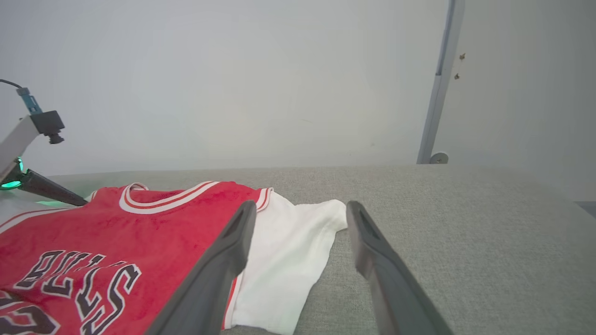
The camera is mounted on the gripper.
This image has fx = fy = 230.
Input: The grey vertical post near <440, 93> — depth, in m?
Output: 0.464 m
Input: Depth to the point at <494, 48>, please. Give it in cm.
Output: 41.7 cm
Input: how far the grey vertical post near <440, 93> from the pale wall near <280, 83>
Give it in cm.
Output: 32.4 cm
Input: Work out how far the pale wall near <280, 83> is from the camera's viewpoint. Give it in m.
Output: 0.447 m
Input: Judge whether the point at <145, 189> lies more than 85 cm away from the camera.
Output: No
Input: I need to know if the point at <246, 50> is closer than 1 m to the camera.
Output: Yes
